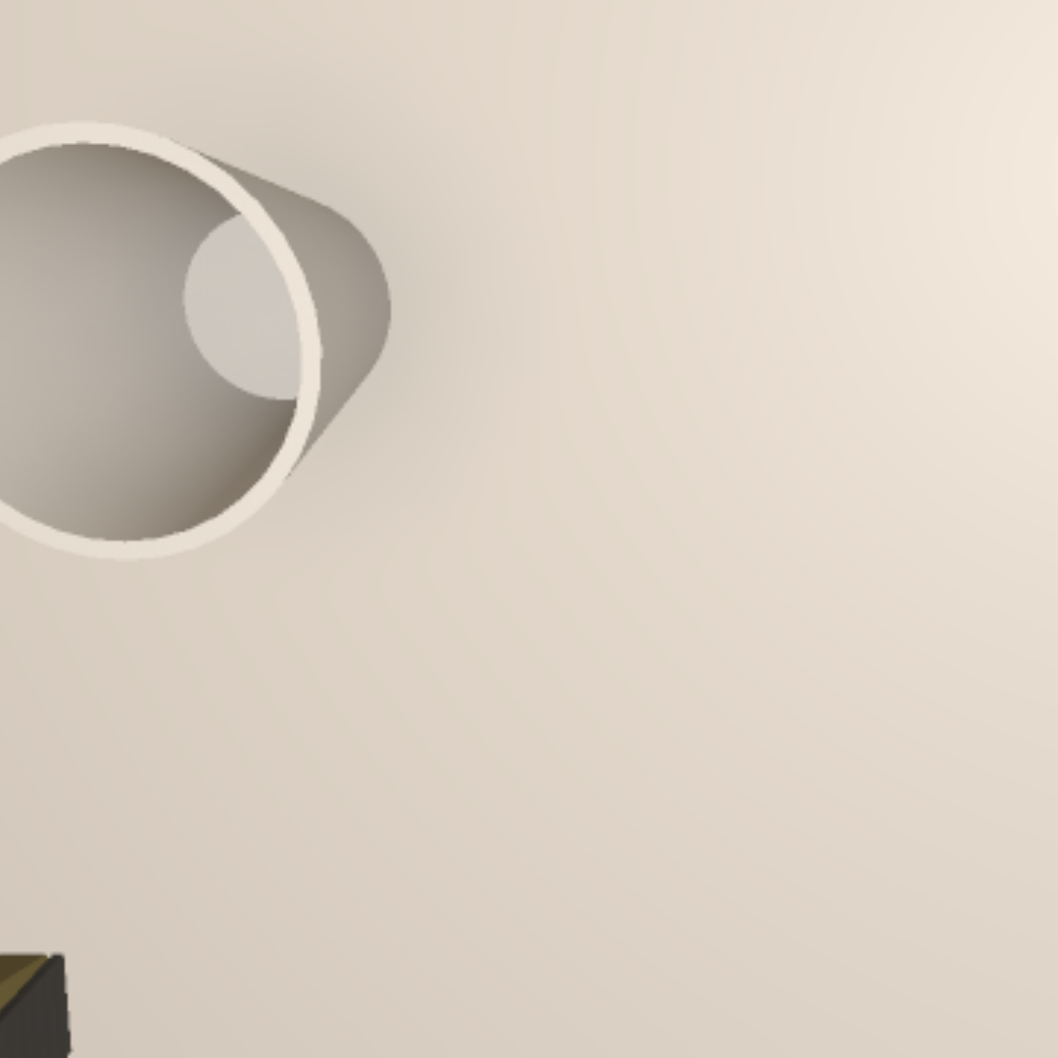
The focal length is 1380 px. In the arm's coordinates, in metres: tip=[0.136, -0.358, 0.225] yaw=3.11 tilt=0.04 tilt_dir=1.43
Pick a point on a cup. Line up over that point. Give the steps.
Cup: at (124, 336)
Going straight down, the gripper lands at: (699, 504)
Gap right in the picture ≈ -0.113 m
Gap up in the picture ≈ 0.038 m
Picture right, in the arm's axes = (cos(yaw), sin(yaw)) = (cos(3.11), sin(3.11)) = (-1.000, 0.032)
Picture up, in the arm's axes = (-sin(yaw), cos(yaw)) = (-0.032, -1.000)
Move = gap right × picture right + gap up × picture up = -0.113 × (-1.000, 0.032) + 0.038 × (-0.032, -1.000) = (0.112, -0.042) m
Target = tip + move = (0.136, -0.358) + (0.112, -0.042) = (0.248, -0.400) m
Distance to move = √(0.112² + (-0.042)²) = 0.120 m
Already lined up (within 0.02 m)? 0.120 ≥ 0.02, so no
